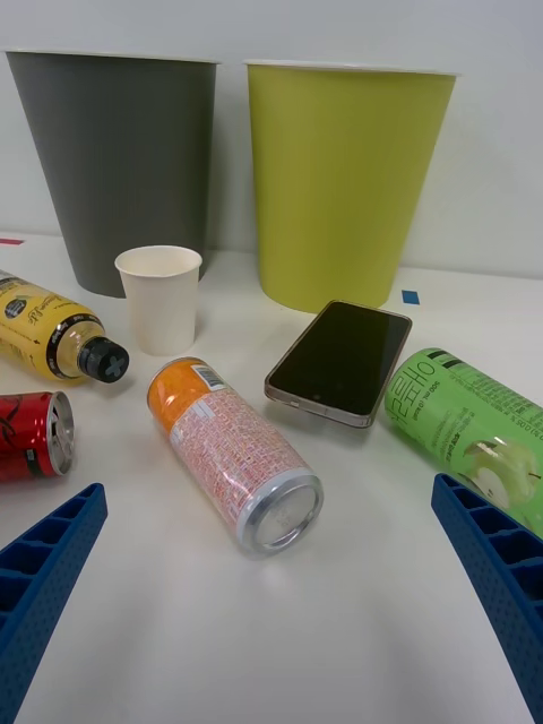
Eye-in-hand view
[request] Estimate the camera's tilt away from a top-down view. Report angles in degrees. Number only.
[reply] 57
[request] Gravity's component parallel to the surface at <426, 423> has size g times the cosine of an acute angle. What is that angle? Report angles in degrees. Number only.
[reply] 3
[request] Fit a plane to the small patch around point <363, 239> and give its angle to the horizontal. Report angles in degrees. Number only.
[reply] 82
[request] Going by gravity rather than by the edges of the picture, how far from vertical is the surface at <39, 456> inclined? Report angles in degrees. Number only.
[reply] 23
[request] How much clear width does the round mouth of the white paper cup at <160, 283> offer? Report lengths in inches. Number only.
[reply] 2.5
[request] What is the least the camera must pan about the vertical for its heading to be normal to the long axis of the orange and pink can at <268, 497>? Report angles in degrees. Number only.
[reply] 54
